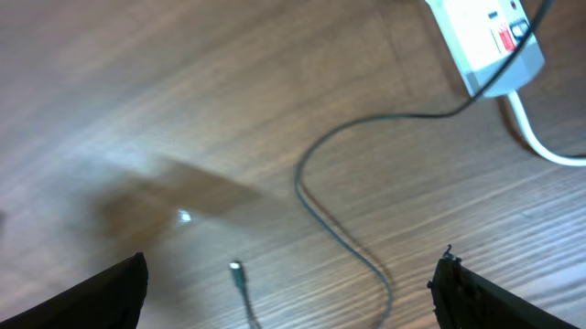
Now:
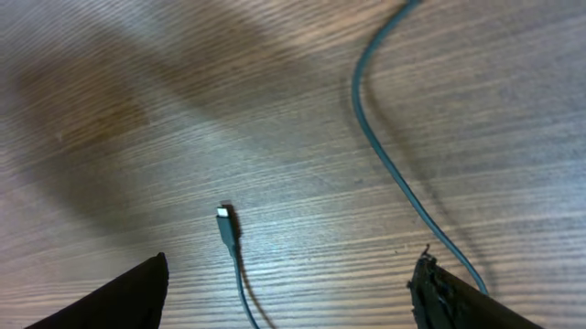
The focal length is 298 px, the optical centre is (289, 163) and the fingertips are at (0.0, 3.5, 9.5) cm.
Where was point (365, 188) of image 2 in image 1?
[321, 245]
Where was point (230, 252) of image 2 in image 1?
[240, 293]
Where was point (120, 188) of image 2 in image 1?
[165, 264]
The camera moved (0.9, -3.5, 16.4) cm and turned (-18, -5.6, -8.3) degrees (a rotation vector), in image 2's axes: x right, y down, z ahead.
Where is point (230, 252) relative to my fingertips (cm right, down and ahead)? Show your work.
In image 1: (240, 293)
Lens distortion: small
Corrected for the turn = (240, 293) rotated by (18, 5.6, 8.3) degrees = (262, 186)
Shift in y = 186 - 252 = -66 px
Pixels from centre = 186 - 163 = 23 px
Depth = (focal length * move down - pixels from centre * move ahead) / shift = (298 * (-3.5) - 23 * 16.4) / (-66) = (-1043 - 377.2) / (-66) = -1420.2 / (-66) = 21.5 cm
Right of the camera = (x - centre x) * depth / focal length = (230 - 289) * 21.5 / 298 = -4.3 cm
Down from the camera = (y - centre y) * depth / focal length = (252 - 163) * 21.5 / 298 = 6.4 cm
From the fingertips = (right, down, depth) - fingertips = (-4.3, 6.4, 21.5) - (0.0, 3.5, 9.5) = (-4.3, 2.9, 12.0) cm
Between the fingers? no
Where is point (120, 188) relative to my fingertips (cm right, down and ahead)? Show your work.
In image 1: (165, 264)
Lens distortion: small
Corrected for the turn = (165, 264) rotated by (18, 5.6, 8.3) degrees = (197, 150)
Shift in x = 197 - 120 = 77 px
Pixels from centre = 197 - 289 = -92 px
Depth = (focal length * move right - pixels from centre * move ahead) / shift = (298 * 0.9 - (-92) * 16.4) / 77 = (268.2 - (-1508.8)) / 77 = 1777 / 77 = 23.1 cm
Right of the camera: about -13.3 cm
Down from the camera: about 1.9 cm
From the fingertips = (right, down, depth) - fingertips = (-13.3, 1.9, 23.1) - (0.0, 3.5, 9.5) = (-13.3, -1.6, 13.6) cm
Between the fingers? no
